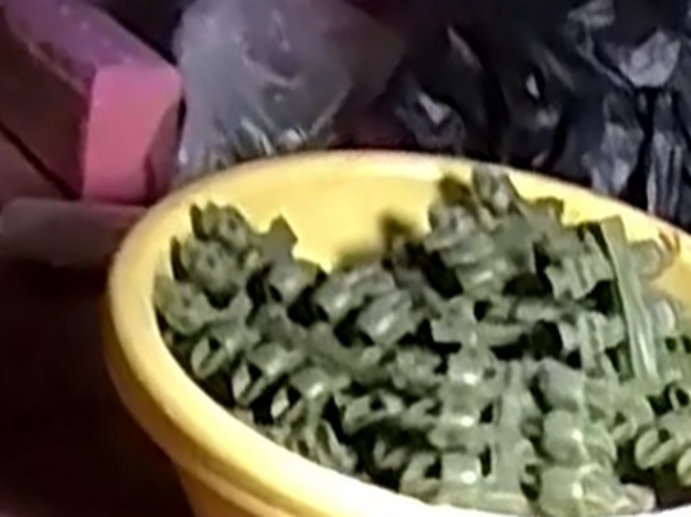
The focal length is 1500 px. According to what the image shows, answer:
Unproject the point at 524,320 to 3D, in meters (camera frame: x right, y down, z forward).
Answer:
(0.057, 0.020, 0.478)

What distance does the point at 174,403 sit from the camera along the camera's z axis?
1.390ft

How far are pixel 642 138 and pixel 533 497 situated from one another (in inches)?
9.55

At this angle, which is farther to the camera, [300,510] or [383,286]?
[383,286]

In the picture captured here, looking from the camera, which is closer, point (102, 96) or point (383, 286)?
point (383, 286)

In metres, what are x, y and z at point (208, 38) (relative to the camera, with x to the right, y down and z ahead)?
(-0.063, -0.101, 0.700)

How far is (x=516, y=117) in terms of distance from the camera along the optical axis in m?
0.620

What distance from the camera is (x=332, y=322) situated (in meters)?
0.474

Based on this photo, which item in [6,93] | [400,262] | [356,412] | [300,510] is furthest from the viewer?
[6,93]

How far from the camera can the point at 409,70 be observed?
64.8cm

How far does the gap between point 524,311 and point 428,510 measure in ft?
0.351

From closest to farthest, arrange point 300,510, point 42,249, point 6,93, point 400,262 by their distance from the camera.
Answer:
point 300,510 < point 400,262 < point 42,249 < point 6,93

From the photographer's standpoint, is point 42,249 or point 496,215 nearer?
point 496,215

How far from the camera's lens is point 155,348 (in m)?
0.439

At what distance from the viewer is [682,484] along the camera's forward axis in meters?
0.419

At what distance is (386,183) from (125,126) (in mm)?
194

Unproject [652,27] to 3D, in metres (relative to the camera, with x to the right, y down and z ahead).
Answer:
(0.120, -0.091, 0.585)

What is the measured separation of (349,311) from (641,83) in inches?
7.33

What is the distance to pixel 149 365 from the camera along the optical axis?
0.433 meters

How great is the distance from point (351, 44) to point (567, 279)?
0.341 meters

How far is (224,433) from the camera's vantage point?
1.345 feet

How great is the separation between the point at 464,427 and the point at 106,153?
366 mm

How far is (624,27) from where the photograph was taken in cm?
58.5
